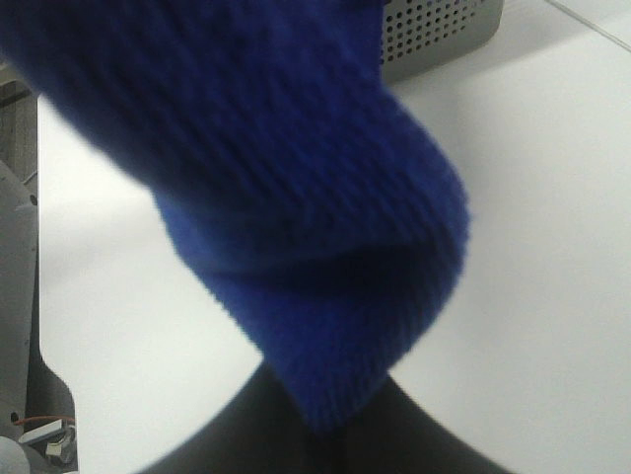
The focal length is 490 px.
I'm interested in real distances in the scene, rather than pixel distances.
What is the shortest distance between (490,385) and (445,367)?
2.9cm

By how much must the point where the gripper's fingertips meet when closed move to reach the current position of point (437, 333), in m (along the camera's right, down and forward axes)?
(0.083, 0.046, 0.219)

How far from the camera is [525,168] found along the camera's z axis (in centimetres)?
41.4

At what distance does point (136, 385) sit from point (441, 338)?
0.219 metres

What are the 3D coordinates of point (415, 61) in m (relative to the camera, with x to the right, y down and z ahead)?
(0.101, -0.160, 0.501)

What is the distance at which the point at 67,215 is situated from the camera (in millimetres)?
487

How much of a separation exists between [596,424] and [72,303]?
0.392 m

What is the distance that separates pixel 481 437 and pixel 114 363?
0.262 meters

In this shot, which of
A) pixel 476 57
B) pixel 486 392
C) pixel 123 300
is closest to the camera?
pixel 486 392

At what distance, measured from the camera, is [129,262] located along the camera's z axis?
434mm

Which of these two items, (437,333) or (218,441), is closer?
(218,441)

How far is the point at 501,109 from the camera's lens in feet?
1.518

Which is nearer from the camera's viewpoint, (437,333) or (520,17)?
(437,333)

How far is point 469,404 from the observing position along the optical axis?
1.009ft

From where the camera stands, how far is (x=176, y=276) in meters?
0.414

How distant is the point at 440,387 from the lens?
317mm

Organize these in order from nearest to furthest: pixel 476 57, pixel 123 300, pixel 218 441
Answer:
pixel 218 441 → pixel 123 300 → pixel 476 57

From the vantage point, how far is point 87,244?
0.458m

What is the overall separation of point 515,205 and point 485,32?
0.218m

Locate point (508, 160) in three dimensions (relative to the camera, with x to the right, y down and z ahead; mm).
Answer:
(164, -51, 422)

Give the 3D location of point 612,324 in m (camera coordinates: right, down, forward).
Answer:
(0.192, 0.067, 0.322)

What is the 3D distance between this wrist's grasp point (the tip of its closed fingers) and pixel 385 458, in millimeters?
58

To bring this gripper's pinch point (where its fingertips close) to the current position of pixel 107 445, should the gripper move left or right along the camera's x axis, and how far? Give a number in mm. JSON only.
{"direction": "left", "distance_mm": 140}

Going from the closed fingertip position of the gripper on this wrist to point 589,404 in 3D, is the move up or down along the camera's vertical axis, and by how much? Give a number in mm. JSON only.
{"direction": "down", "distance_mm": 78}

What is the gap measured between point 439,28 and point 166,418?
1.359 ft

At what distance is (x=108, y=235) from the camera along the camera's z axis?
46.0 centimetres

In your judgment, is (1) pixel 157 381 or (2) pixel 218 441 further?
(1) pixel 157 381
